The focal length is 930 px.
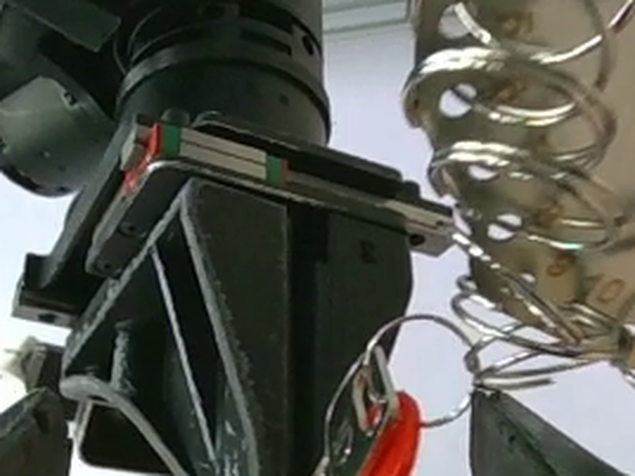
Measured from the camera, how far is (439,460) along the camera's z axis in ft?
2.328

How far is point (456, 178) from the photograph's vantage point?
187 millimetres

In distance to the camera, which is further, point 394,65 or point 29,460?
point 394,65

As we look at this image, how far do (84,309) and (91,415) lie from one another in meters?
0.059

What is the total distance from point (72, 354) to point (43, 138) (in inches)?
3.08

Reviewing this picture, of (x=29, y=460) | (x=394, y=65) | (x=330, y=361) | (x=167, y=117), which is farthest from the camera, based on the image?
(x=394, y=65)

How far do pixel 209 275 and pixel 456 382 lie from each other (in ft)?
1.903

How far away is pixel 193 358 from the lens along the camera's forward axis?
189mm

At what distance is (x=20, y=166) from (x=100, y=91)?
4.5 cm

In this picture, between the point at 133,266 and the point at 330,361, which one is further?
the point at 133,266

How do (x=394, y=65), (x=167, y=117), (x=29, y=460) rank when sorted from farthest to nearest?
(x=394, y=65)
(x=167, y=117)
(x=29, y=460)

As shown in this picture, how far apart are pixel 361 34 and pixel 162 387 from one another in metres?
0.707

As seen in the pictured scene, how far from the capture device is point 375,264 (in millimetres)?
192

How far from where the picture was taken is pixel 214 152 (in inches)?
7.41

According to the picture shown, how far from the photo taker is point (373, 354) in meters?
0.161

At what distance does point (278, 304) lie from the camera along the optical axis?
178 millimetres

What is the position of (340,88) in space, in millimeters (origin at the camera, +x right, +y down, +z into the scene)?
(20, -136, 865)

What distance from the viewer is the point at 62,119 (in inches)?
11.10

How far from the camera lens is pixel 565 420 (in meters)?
0.703

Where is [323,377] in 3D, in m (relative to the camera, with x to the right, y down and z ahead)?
(0.001, 0.026, 0.173)

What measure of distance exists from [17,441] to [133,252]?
93mm

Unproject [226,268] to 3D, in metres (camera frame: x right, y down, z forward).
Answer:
(-0.018, 0.006, 0.178)
